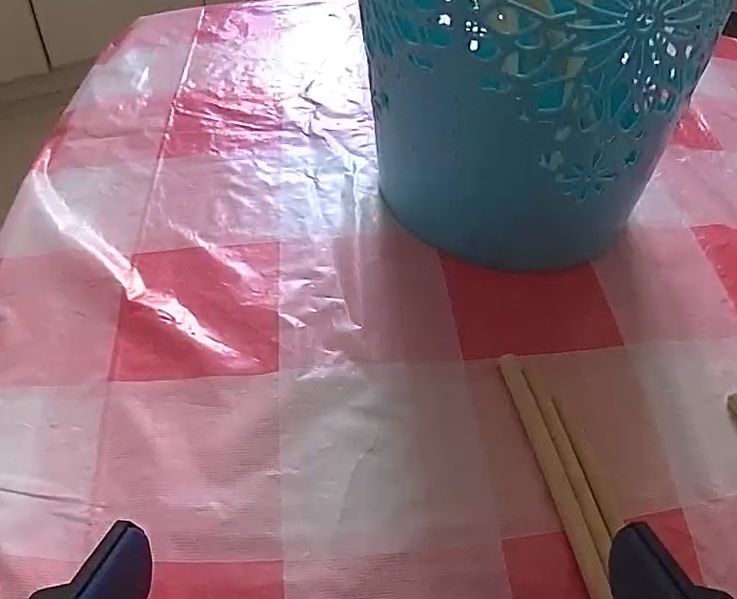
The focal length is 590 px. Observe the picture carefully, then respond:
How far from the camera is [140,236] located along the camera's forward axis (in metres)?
0.209

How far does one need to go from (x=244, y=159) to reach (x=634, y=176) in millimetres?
153

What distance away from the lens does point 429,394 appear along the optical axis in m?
0.167

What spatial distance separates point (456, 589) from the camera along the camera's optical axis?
0.130 meters

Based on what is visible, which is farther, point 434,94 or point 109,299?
point 109,299

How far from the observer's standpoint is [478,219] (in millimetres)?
186

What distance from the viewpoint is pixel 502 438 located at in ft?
0.517

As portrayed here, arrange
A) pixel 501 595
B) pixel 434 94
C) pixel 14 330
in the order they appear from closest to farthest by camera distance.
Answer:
pixel 501 595 < pixel 434 94 < pixel 14 330

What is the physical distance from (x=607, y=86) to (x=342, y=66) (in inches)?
7.21

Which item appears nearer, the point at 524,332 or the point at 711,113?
the point at 524,332

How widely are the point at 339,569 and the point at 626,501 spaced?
0.080m

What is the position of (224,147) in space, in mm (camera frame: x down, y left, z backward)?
(-67, 62, -245)

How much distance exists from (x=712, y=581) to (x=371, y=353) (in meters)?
0.121

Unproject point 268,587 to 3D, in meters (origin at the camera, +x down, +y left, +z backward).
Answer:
(0.070, 0.025, -0.130)

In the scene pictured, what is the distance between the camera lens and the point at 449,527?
0.141 meters

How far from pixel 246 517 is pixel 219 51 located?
259mm

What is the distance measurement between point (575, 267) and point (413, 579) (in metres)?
0.124

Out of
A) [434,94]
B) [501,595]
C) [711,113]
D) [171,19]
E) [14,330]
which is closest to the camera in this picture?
[501,595]

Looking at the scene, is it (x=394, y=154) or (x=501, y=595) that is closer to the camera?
(x=501, y=595)

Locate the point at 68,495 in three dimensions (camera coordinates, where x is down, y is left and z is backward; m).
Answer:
(0.053, 0.085, -0.142)

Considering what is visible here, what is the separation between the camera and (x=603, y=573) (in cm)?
13.0

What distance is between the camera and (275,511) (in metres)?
0.143

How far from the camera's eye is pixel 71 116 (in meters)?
0.266
